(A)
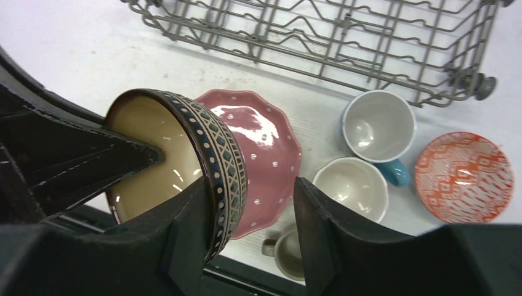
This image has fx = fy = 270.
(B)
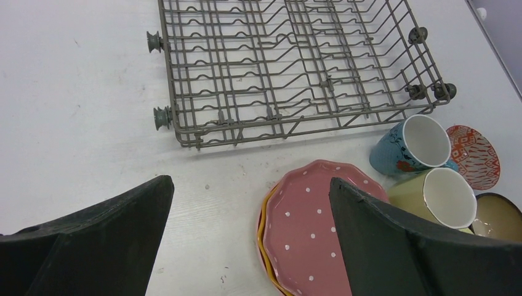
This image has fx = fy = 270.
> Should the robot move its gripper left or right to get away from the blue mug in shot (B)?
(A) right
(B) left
B
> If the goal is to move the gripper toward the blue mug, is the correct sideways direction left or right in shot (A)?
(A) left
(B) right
B
